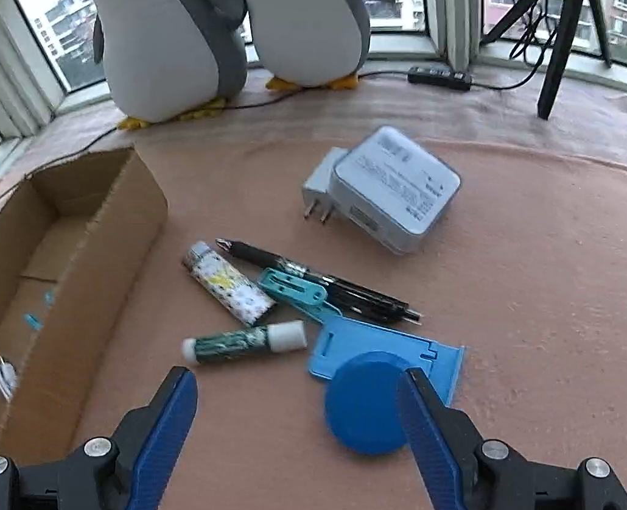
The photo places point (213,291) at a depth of 230mm.
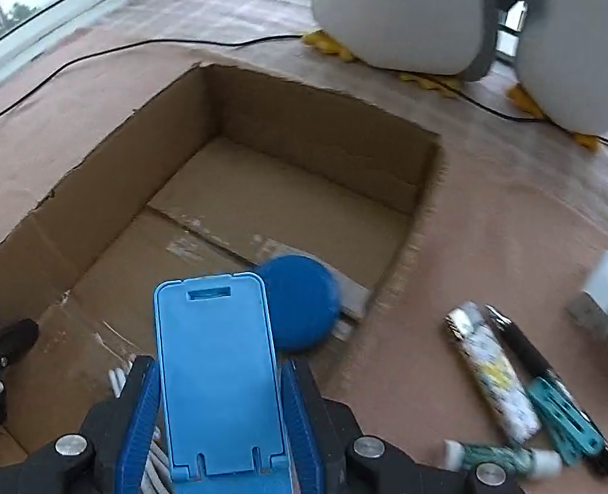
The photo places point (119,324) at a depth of 210mm.
